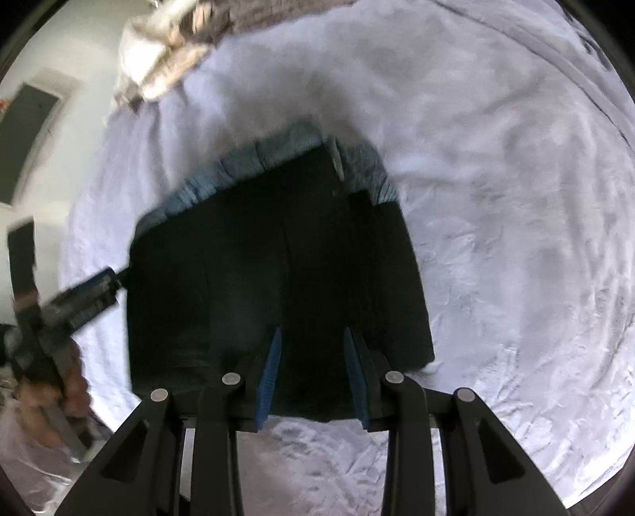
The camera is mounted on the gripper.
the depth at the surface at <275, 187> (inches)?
6.4 in
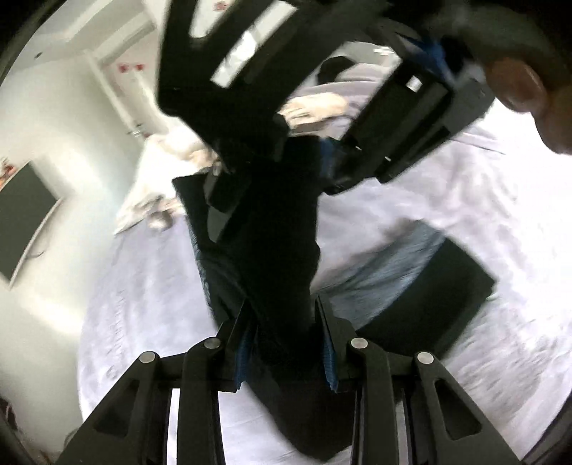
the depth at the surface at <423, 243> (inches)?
11.9 in
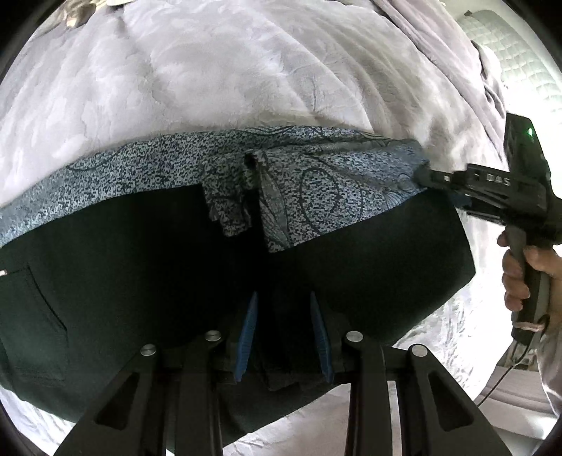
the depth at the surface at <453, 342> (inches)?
6.9 in
